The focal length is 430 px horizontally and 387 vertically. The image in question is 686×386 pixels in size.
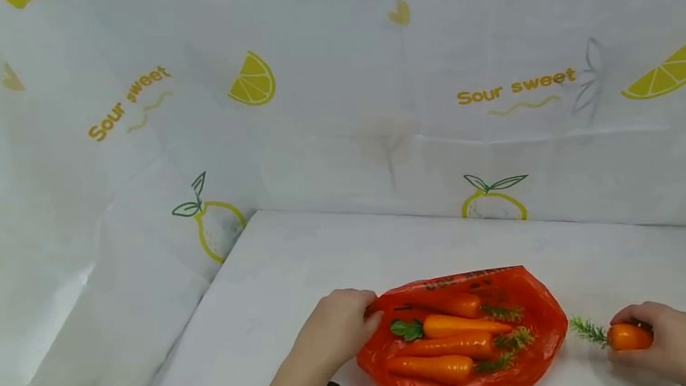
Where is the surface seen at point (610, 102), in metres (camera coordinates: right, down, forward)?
(0.395, -0.149, 0.575)

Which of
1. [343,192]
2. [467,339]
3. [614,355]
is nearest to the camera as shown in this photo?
[614,355]

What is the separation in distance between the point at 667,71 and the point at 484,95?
0.850 ft

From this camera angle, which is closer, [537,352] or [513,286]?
[537,352]

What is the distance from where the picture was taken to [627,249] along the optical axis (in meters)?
0.731

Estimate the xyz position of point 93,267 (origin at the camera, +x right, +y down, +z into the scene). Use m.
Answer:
(-0.315, 0.106, 0.630)

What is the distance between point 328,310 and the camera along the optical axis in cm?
56.9

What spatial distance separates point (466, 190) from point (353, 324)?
0.363 metres

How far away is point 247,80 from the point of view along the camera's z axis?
0.691m

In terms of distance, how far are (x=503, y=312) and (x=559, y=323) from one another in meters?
0.108

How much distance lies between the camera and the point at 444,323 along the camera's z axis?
2.180 ft

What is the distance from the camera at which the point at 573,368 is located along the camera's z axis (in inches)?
23.35

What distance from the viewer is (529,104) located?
59.5 cm

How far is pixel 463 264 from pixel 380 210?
217 mm

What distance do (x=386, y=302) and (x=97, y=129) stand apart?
49.9cm

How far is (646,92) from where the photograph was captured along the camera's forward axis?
1.834ft

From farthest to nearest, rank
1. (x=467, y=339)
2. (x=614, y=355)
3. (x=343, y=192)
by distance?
(x=343, y=192), (x=467, y=339), (x=614, y=355)

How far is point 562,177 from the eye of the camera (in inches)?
28.01

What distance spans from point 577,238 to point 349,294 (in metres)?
0.485

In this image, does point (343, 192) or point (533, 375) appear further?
point (343, 192)

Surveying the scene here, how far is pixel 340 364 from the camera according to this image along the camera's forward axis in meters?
0.542

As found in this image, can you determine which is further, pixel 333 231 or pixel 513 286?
pixel 333 231

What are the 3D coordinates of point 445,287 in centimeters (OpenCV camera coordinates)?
(15.3, 15.8, 63.0)
